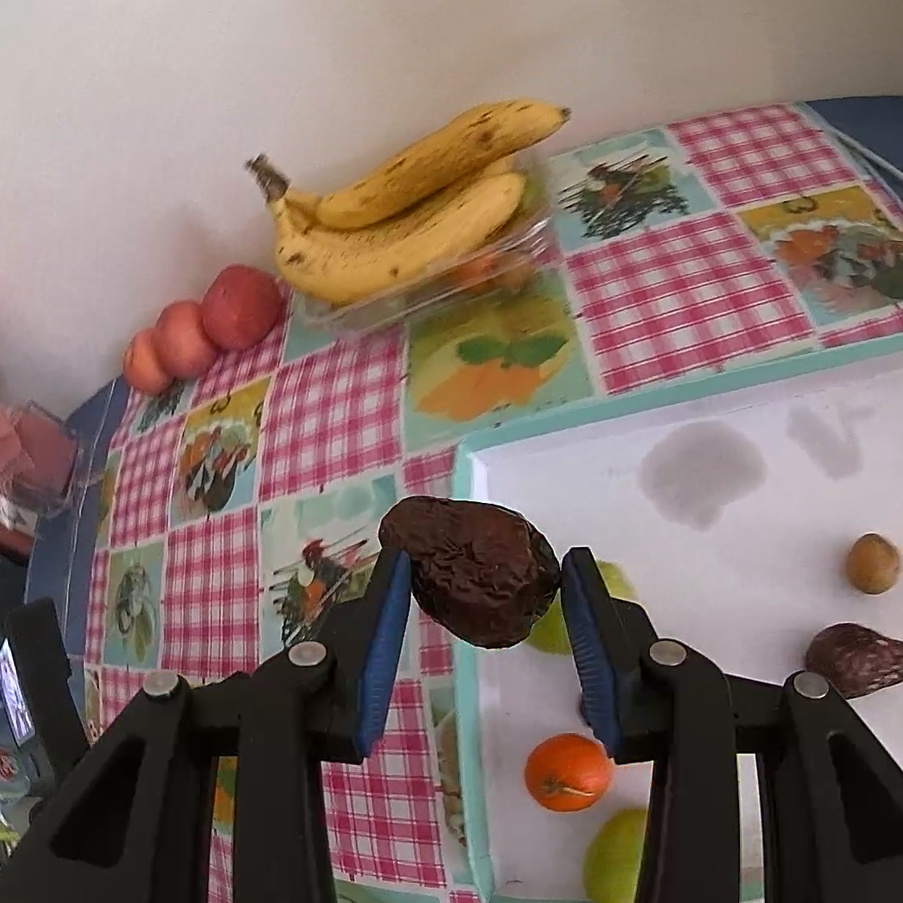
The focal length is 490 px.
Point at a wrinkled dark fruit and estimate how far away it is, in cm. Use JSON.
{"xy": [484, 573], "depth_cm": 11.3}
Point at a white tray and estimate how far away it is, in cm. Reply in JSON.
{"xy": [877, 424], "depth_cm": 18.2}
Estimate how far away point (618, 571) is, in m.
0.201
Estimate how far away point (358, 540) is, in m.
0.280
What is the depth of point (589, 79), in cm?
30.9
